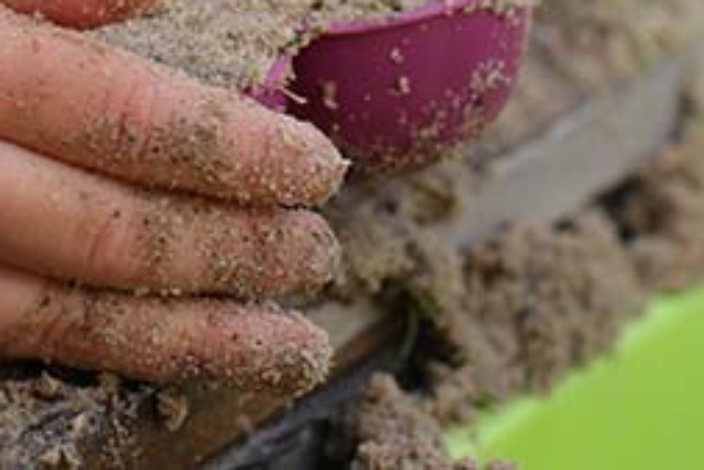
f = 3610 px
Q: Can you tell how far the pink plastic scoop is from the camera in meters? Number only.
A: 0.510
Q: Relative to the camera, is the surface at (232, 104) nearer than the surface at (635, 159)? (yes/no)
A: yes
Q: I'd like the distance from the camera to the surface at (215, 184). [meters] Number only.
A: 0.473
